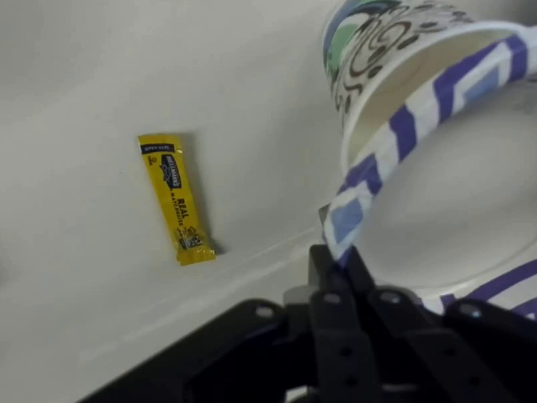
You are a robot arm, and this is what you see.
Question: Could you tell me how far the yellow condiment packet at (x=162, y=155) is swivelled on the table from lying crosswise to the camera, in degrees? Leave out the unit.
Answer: 81

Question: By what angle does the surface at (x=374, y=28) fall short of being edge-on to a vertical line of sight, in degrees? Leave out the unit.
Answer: 9

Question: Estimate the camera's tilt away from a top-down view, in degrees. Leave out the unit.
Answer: 38

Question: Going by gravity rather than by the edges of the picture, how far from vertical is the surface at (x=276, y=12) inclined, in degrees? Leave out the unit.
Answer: 90

